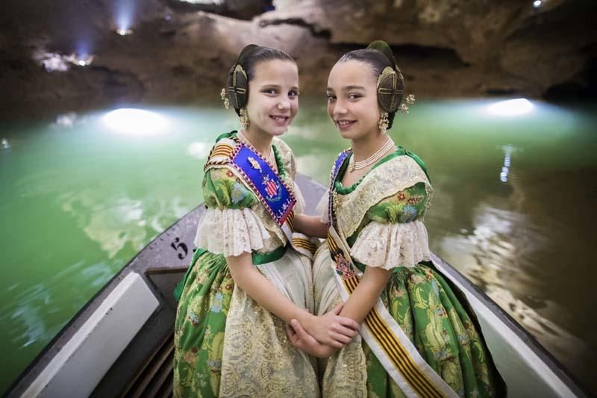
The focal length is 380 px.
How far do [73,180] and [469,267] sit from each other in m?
4.92

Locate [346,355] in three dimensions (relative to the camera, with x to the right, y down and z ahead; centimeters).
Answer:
(15, 48, 117)

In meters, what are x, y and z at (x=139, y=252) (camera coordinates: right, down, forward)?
(-0.89, 0.30, 2.14)

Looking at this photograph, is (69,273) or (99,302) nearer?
(99,302)

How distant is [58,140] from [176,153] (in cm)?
221

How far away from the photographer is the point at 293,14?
1080 centimetres

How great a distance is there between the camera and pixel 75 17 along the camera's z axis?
9.71m

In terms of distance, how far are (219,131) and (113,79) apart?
441 cm

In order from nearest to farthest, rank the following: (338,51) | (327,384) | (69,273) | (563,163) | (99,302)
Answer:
(327,384)
(99,302)
(69,273)
(563,163)
(338,51)

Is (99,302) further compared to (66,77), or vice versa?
(66,77)

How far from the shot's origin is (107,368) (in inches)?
62.9

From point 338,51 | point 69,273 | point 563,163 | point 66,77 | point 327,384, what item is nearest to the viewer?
point 327,384

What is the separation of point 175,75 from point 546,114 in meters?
9.27

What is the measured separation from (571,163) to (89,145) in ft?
25.1

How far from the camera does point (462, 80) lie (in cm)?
1066

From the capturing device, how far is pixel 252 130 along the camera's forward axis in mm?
1337

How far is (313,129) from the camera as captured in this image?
770cm

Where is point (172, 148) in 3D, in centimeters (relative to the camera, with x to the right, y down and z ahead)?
(-218, -87, 661)

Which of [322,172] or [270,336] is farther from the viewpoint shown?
[322,172]

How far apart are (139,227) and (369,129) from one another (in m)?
3.48

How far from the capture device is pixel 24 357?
238 cm

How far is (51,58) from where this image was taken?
916cm

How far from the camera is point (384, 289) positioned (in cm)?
126
